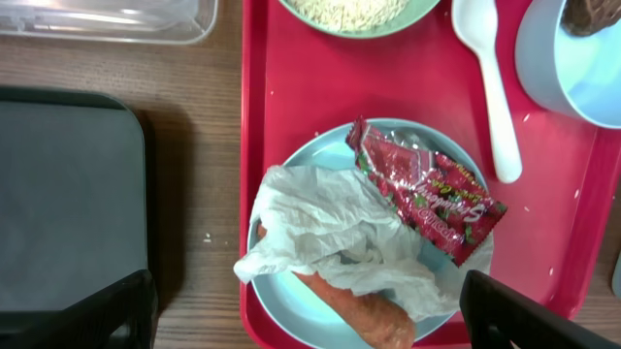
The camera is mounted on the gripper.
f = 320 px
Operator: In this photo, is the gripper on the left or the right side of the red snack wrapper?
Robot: left
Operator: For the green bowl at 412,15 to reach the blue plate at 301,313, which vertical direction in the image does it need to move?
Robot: down
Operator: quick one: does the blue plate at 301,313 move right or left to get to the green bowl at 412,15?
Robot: right
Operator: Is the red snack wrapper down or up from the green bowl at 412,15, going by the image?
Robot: down
